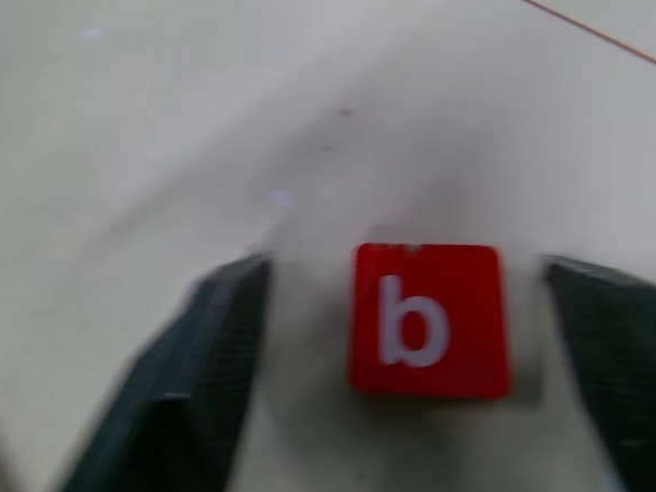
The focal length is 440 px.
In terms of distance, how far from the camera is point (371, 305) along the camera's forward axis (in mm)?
93

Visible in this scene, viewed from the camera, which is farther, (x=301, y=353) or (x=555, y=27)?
(x=555, y=27)

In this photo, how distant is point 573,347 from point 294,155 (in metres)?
0.08

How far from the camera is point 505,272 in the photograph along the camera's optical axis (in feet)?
0.34

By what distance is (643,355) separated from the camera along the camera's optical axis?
0.07m

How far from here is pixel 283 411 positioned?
0.09 m

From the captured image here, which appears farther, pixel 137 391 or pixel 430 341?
pixel 430 341

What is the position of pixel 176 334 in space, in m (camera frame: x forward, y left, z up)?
(0.069, 0.024, -0.014)

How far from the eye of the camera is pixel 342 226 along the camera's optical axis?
11.2 centimetres

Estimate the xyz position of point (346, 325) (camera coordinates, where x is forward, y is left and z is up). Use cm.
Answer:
(10.0, -0.4, -1.8)

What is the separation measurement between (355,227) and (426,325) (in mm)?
32

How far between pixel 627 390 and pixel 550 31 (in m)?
0.12

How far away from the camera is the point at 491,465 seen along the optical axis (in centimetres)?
8.5

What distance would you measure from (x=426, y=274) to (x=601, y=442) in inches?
1.70

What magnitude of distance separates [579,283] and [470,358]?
0.083ft

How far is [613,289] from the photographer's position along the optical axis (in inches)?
2.95

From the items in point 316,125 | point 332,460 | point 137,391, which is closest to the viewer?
point 137,391

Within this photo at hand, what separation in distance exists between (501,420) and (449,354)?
18 millimetres

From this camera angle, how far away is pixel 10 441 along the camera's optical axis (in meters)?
0.09

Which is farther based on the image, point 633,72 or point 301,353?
point 633,72

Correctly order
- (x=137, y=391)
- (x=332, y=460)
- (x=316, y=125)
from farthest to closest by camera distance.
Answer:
(x=316, y=125) > (x=332, y=460) > (x=137, y=391)

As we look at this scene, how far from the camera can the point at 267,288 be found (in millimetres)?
97

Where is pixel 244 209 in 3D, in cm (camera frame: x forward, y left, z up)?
(11.7, 2.2, 1.0)
